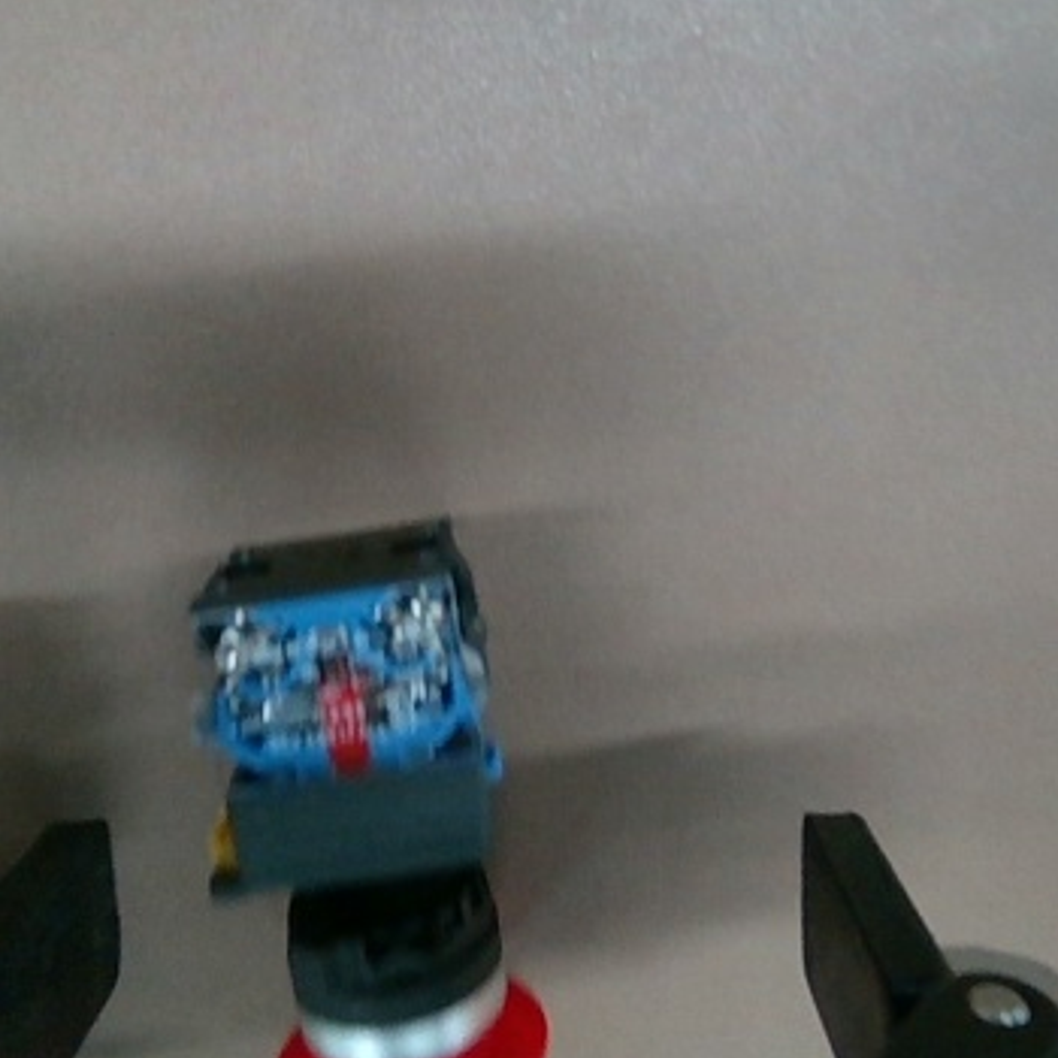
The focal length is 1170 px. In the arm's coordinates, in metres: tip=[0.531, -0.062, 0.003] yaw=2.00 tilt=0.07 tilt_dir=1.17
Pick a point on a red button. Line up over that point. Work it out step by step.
Red button: at (379, 923)
Where the gripper would land: (458, 838)
Offset right in the image ≈ -0.011 m
Offset up in the image ≈ -0.006 m
Image right, in the arm's axes = (cos(yaw), sin(yaw)) = (cos(2.00), sin(2.00)) = (-0.416, 0.909)
Image up, in the arm's axes = (-sin(yaw), cos(yaw)) = (-0.909, -0.416)
Move = offset right × image right + offset up × image up = -0.011 × (-0.416, 0.909) + (-0.006) × (-0.909, -0.416) = (0.010, -0.008) m
Target = tip + move = (0.531, -0.062) + (0.010, -0.008) = (0.541, -0.070) m
Length of the move = √(0.010² + (-0.008)²) = 0.013 m
Already lined up (within 0.02 m)? 0.013 < 0.02, so yes
